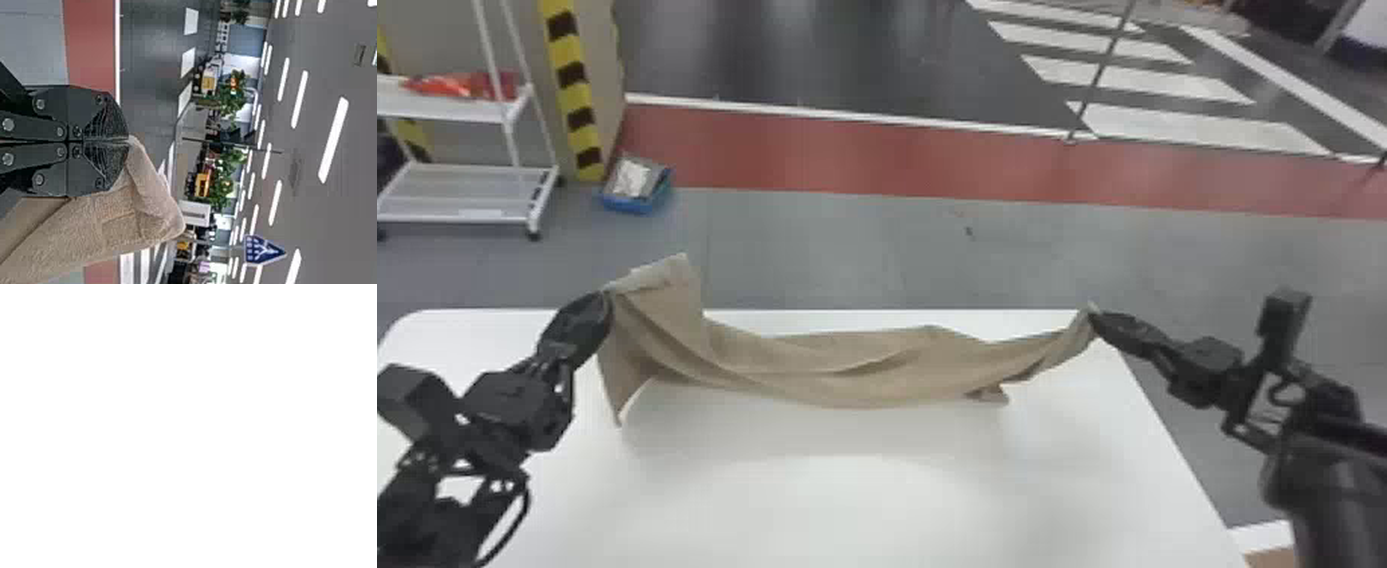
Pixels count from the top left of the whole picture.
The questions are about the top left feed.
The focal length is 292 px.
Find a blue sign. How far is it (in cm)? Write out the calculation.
Position in the image: (263, 251)
Opposite edges: (244, 251), (284, 251)
Apparent size = 284 − 244 = 40 px
True size ≈ 46.9 cm
Depth = focal length × true size / apparent size = 292 × 46.9 / 40 = 342.4 cm
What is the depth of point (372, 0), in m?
3.497
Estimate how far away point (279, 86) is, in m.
8.963
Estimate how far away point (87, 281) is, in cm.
281.4
